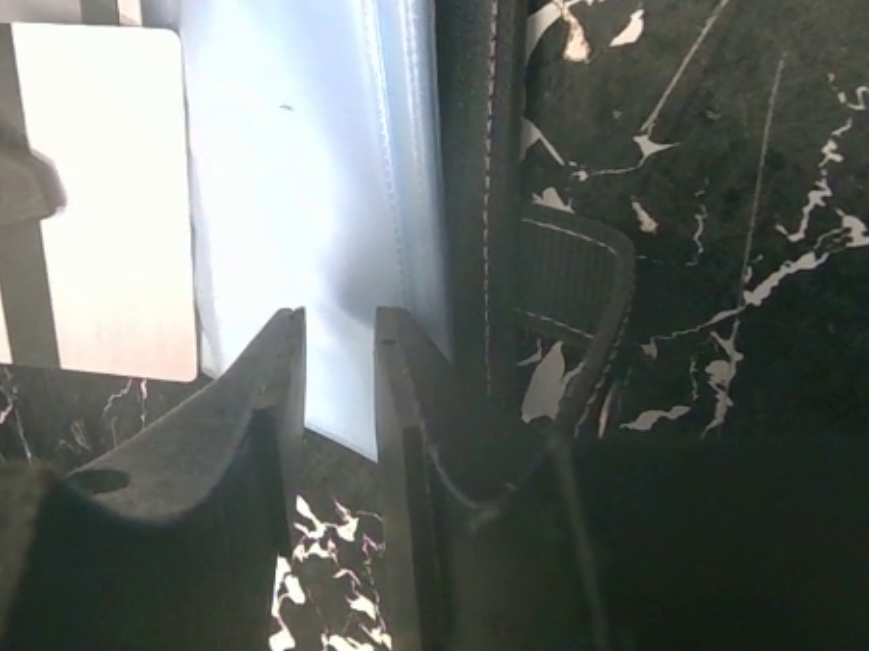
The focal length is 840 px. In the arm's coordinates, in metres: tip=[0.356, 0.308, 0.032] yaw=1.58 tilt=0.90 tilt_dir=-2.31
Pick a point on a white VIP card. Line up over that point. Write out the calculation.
White VIP card: at (85, 276)
Spot straight below the gripper: (364, 312)
Error right in the picture ≈ -0.076 m
Error up in the picture ≈ -0.009 m, after correcting for the viewing angle (in raw pixels, the point is above the landing spot)
Picture right, in the arm's axes = (cos(yaw), sin(yaw)) = (cos(1.58), sin(1.58)) = (-0.009, 1.000)
Picture up, in the arm's axes = (-sin(yaw), cos(yaw)) = (-1.000, -0.009)
Move = error right * picture right + error up * picture up = -0.076 * (-0.009, 1.000) + (-0.009) * (-1.000, -0.009) = (0.010, -0.076) m
Target = tip + move = (0.356, 0.308) + (0.010, -0.076) = (0.366, 0.232) m
Length of the move = sqrt(0.010^2 + (-0.076)^2) = 0.077 m
Lined up already (within 0.02 m)? 0.077 >= 0.02, so no
